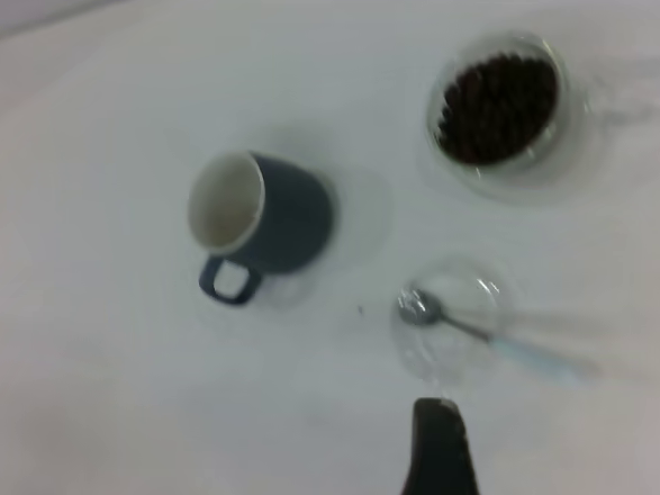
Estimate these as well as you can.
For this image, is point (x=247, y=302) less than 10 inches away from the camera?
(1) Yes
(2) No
2
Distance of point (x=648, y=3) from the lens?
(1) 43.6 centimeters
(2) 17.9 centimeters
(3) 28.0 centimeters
1
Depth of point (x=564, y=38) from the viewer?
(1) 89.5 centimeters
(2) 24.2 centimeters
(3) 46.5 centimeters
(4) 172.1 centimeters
3
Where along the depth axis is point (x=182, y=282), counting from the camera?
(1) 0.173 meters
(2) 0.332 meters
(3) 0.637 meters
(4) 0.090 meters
3
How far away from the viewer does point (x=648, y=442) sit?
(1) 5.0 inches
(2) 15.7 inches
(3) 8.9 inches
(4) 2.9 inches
2
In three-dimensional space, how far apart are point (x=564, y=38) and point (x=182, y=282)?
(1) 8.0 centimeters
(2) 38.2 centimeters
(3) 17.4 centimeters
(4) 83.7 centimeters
2
